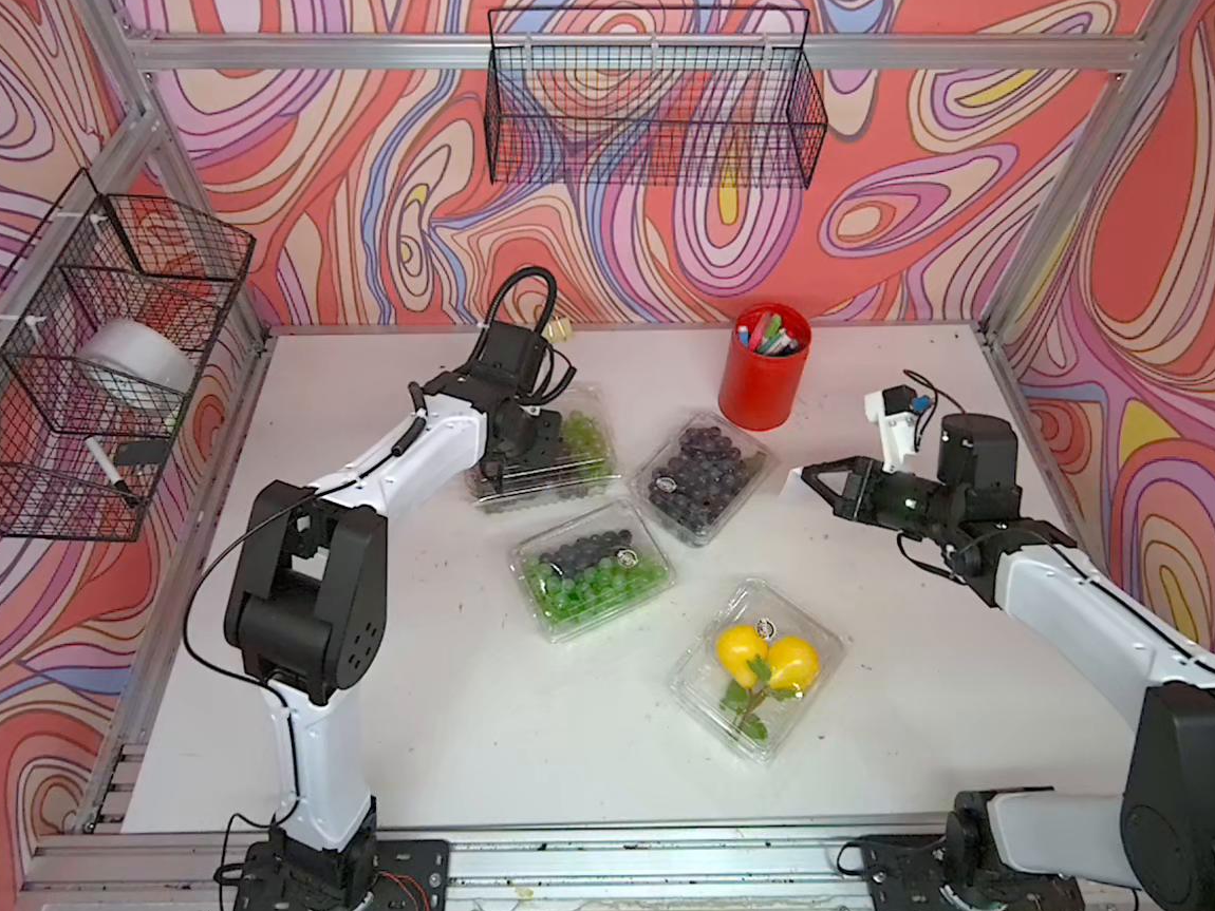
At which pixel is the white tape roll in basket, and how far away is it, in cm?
(142, 352), 75.4 cm
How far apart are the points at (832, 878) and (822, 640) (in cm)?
22.8
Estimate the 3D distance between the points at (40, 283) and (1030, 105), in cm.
113.9
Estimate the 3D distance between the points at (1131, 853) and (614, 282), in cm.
92.4
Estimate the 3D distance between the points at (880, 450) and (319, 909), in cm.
67.4
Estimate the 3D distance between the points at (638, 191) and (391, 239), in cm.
36.9
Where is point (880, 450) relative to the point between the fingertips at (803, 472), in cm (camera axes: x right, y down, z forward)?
5.6, -3.0, -8.2
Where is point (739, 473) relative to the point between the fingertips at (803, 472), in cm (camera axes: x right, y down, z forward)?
-4.9, 1.3, 12.4
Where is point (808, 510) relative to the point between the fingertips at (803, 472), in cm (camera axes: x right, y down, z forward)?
4.9, 6.4, 15.5
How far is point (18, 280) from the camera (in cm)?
74.3
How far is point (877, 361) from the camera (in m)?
1.208
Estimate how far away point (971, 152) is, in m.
1.032
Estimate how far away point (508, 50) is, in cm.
88.5
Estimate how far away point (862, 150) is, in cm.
102.5
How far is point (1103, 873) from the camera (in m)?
0.528
